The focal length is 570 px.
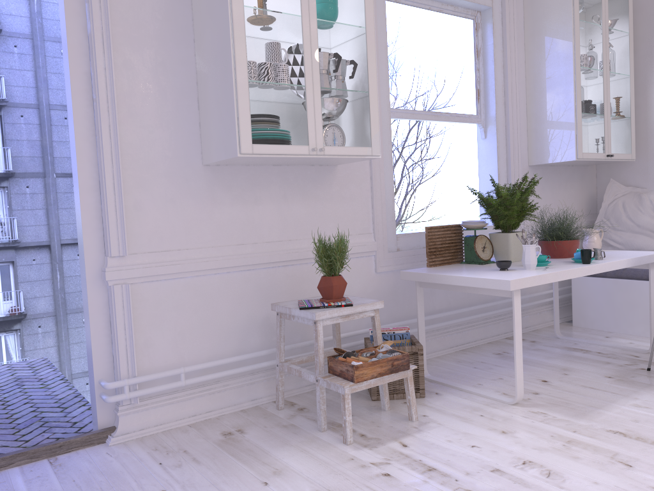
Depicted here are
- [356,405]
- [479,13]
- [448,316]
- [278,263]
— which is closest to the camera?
[356,405]

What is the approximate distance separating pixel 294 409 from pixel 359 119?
4.87ft

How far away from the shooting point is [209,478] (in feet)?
6.99

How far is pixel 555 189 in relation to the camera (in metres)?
4.50

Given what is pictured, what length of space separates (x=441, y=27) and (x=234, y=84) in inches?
81.3

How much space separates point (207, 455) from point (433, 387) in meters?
1.28

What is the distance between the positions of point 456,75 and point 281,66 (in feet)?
6.17

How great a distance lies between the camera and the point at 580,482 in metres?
1.95

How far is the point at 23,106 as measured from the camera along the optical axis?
529 cm

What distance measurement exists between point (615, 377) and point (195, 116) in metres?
2.59

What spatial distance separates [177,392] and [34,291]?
132 inches

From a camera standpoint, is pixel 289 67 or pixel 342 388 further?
pixel 289 67

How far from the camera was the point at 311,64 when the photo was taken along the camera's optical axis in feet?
8.77

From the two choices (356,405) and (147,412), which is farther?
(356,405)

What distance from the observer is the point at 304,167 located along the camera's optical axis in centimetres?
313

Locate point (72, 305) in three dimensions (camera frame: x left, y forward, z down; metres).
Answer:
(2.50, 5.57, 0.59)

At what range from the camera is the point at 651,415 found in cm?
251

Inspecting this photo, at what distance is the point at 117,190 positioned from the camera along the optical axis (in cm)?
253

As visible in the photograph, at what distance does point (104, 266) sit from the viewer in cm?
256

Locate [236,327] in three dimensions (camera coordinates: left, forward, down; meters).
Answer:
(0.46, 2.91, 0.42)

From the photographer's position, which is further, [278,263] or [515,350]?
[278,263]

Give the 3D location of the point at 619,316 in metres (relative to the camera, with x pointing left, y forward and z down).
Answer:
(-2.07, 4.01, 0.50)

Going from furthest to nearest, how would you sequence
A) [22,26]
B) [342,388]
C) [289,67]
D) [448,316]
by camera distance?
[22,26] > [448,316] > [289,67] > [342,388]
